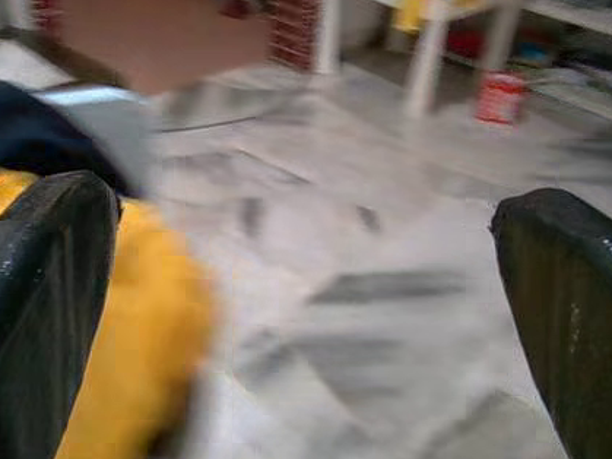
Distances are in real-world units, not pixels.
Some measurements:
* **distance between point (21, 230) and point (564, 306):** 0.07 m
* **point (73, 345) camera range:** 0.08 m
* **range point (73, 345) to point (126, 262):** 0.20 m
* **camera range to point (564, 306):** 0.08 m
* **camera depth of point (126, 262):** 0.28 m
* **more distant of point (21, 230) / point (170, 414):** Point (170, 414)
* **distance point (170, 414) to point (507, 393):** 0.93 m
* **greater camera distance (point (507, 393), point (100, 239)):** Point (507, 393)
